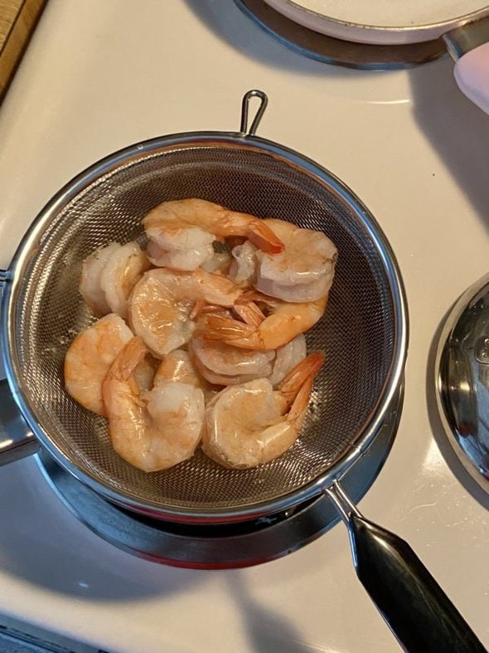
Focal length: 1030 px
The real-world distance between the shrimp tail at [225, 328] and the pink shrimp tail at [302, 381] is approximately forty-eight millimetres.
From the image, the width of the strainer mesh basket is estimated at one hundred eighty-nine millimetres.
The pink shrimp tail at [302, 381] measures fourteen millimetres across.
Based on the photo, the length of the pink shrimp tail at [302, 381] is estimated at thirty-five millimetres.
A gripper closing on the peeled shrimp at [199, 231] needs an opening of about thirty-two millimetres.
Relative to the camera, the pink shrimp tail at [302, 381] sits at a depth of five hundred eleven millimetres.
